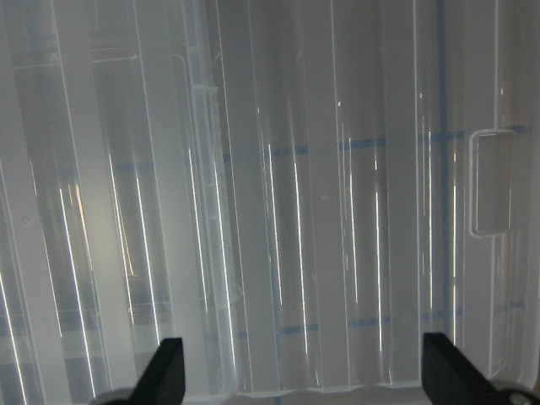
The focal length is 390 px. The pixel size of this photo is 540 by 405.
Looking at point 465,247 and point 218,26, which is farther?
point 465,247

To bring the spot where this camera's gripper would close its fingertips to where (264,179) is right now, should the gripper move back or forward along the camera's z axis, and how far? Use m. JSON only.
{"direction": "forward", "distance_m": 0.340}

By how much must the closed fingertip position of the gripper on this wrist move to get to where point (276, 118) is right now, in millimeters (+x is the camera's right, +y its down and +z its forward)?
(-6, -162, 327)

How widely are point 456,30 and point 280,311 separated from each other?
1.375 ft

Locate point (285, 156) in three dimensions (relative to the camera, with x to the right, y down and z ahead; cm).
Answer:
(1.7, -5.8, 49.6)

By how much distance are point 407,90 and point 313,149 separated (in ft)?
0.449

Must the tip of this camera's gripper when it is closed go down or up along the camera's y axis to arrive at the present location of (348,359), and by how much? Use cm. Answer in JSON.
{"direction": "down", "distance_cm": 16.0}

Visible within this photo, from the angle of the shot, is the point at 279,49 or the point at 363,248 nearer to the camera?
the point at 279,49

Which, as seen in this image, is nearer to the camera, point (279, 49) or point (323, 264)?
point (279, 49)

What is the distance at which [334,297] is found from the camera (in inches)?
20.88

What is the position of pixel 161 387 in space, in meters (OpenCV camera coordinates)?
(-0.033, 0.055, 0.116)

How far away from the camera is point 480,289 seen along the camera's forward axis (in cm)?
53.4

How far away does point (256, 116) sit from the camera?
486 mm

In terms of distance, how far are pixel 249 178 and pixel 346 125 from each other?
139 mm

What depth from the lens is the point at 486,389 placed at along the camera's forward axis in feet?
0.363

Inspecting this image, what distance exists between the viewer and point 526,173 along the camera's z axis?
1.667ft

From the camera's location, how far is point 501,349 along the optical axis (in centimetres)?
55.1

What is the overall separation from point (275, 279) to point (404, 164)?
0.225 meters

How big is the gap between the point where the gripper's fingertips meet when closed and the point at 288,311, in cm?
38.3

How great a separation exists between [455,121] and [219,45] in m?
0.307

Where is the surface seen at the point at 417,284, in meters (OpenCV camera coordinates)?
(0.196, 0.111, 0.530)

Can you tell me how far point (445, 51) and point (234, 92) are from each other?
262 millimetres

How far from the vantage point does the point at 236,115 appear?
19.07 inches

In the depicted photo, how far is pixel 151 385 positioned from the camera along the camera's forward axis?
0.114 meters

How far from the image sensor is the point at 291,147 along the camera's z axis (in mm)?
494
